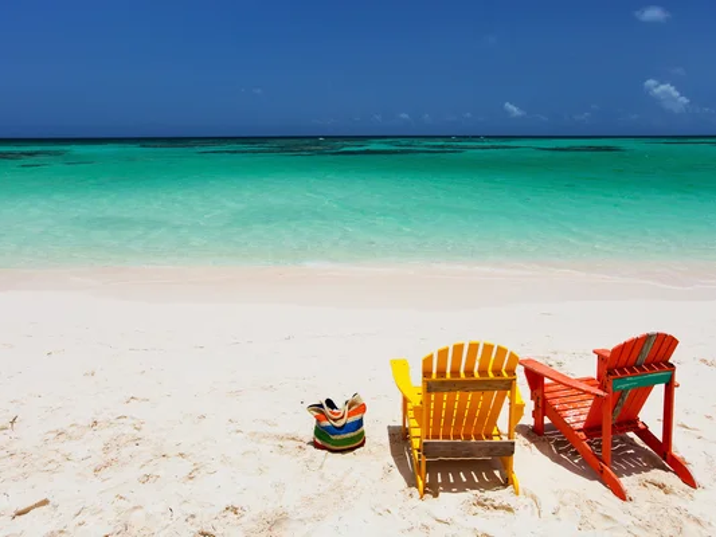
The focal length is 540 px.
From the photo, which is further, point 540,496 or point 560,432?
point 560,432

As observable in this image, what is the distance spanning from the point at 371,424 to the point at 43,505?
2.48 meters

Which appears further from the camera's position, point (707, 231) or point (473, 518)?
point (707, 231)

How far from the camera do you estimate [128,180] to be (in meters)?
26.4

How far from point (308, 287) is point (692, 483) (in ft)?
20.3

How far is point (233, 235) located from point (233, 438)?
965 cm

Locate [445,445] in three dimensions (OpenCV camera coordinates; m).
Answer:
(0.62, 1.25, 3.83)

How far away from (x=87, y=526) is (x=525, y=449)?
3204 millimetres

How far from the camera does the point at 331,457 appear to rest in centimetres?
423

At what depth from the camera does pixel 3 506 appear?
143 inches

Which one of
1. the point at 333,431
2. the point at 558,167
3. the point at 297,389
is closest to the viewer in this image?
the point at 333,431

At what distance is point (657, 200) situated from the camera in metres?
18.7

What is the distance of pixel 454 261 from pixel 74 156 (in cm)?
4551

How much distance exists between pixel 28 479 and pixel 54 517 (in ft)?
1.72

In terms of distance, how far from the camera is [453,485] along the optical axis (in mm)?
3931

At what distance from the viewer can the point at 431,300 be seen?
8.24 meters

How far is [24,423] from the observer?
463cm

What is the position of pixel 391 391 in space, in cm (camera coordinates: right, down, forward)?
(33, 121, 534)

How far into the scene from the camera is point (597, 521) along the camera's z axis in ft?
11.6

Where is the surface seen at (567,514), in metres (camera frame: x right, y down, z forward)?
(1.39, 1.63, 3.59)

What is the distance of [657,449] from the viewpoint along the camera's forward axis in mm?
4140

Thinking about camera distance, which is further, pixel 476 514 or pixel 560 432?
pixel 560 432

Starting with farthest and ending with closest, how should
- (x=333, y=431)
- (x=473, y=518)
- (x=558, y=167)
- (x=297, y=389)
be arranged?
(x=558, y=167)
(x=297, y=389)
(x=333, y=431)
(x=473, y=518)
